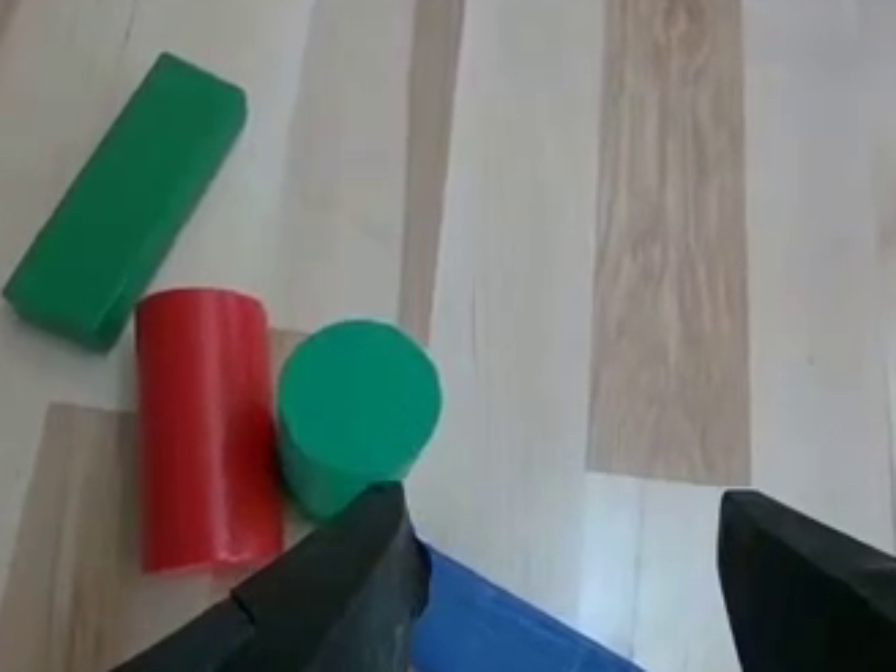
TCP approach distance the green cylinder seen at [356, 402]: 5 cm
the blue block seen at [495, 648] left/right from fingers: 1 cm to the left
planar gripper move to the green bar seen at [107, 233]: 10 cm to the left, 1 cm up
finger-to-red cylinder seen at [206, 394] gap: 11 cm
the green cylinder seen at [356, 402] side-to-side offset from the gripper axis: 3 cm to the left
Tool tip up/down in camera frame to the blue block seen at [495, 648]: down
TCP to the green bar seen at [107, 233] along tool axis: 11 cm
